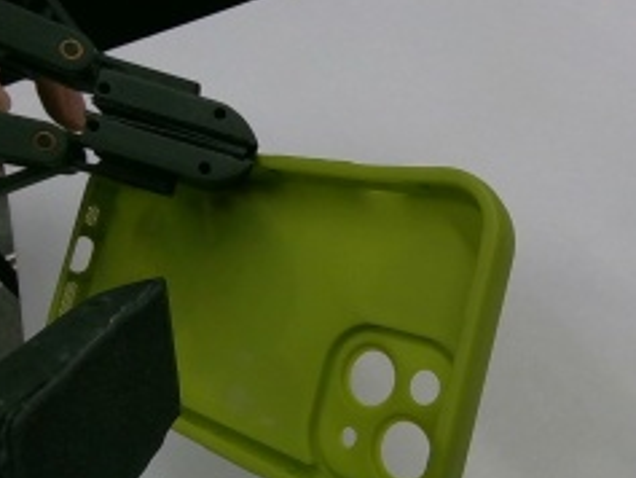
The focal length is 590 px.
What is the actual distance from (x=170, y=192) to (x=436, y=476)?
0.097m

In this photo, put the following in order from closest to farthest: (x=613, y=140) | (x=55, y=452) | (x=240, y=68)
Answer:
(x=55, y=452), (x=613, y=140), (x=240, y=68)

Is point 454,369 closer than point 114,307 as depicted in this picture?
No

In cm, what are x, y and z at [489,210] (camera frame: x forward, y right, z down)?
(11.3, 3.4, -0.6)

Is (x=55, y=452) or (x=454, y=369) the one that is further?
(x=454, y=369)

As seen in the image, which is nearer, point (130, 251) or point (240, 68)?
point (130, 251)

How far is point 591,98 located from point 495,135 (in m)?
0.065

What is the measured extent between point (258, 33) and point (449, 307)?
1.321ft

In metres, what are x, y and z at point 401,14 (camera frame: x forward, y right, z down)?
(0.450, 0.065, -0.172)

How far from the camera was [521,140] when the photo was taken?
32.0cm

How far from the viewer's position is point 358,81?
0.398 meters

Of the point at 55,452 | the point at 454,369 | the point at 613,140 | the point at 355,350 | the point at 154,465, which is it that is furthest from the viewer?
the point at 613,140

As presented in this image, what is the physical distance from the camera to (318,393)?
0.138 m

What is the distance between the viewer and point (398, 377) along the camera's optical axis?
0.126m

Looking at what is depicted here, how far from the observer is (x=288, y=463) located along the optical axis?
0.450 ft

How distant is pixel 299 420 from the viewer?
0.139 metres

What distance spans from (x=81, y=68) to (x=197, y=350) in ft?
0.253

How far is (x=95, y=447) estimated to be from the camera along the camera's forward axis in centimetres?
7.4

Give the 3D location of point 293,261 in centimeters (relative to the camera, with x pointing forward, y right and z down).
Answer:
(15.1, -0.6, 0.6)

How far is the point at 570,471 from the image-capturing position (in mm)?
195

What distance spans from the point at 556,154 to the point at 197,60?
0.939ft

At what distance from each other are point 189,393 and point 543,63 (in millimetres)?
313

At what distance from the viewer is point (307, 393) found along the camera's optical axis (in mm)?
140
